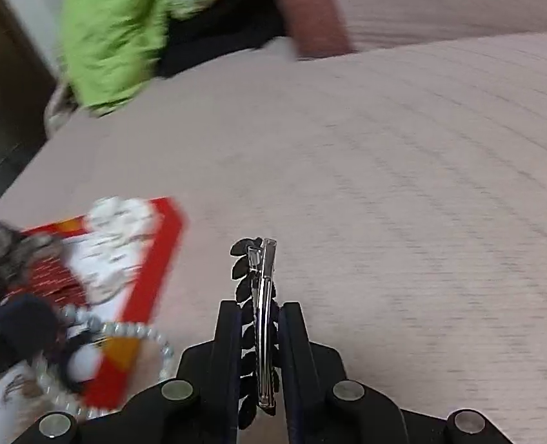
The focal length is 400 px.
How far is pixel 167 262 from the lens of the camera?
30.8 cm

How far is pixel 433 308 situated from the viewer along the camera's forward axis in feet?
0.676

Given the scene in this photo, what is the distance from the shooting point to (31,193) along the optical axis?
572 mm

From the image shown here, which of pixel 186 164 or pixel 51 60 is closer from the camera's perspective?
pixel 186 164

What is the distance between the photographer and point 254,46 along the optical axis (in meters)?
0.615

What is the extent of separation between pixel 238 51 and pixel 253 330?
59.3cm

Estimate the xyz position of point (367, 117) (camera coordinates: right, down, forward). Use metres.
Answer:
(0.092, -0.100, 0.367)

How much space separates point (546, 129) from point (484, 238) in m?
0.130

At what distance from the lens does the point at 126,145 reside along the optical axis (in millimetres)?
534

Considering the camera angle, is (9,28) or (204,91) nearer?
(204,91)

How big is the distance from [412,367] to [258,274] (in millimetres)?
107

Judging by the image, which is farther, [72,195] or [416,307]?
[72,195]

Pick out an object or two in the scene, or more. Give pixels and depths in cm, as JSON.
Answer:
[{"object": "black leaf-shaped hair clip", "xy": [257, 319], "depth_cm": 12.2}, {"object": "bare pink bed", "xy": [486, 217], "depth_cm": 23.3}]

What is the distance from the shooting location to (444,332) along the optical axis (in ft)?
0.635

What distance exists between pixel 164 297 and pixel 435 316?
0.194m

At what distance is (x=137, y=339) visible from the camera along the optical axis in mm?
254

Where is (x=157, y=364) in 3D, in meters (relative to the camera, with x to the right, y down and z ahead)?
(-0.077, 0.096, 0.246)

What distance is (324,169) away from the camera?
33.2cm
